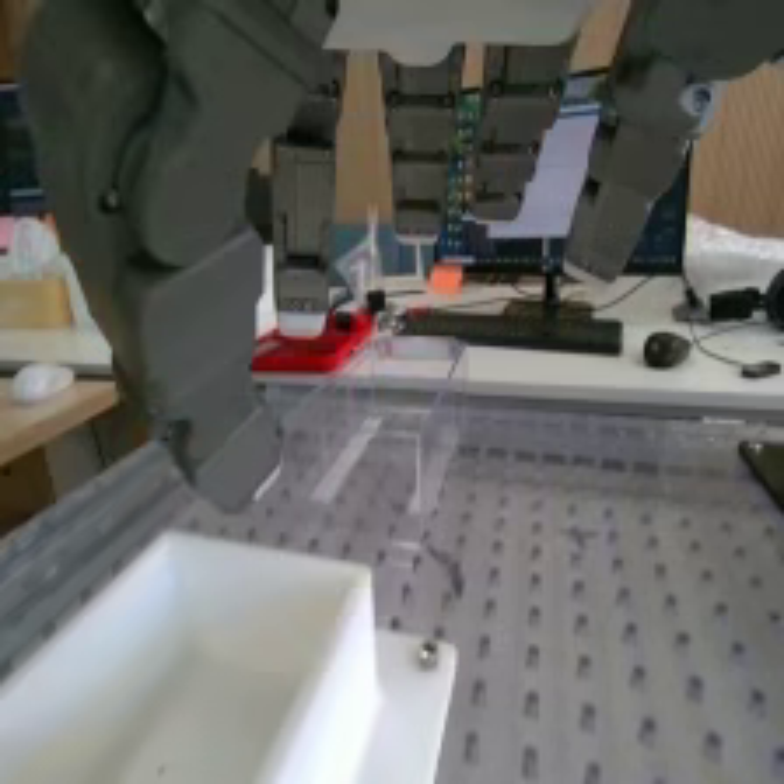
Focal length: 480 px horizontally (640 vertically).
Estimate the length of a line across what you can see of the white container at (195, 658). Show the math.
Actual size ≈ 17.2 cm
Edge pixels: (33, 658), (453, 658)
Size in the image = 453 - 33 = 420 px
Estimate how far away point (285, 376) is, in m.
0.857
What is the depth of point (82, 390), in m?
0.716
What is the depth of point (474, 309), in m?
1.166
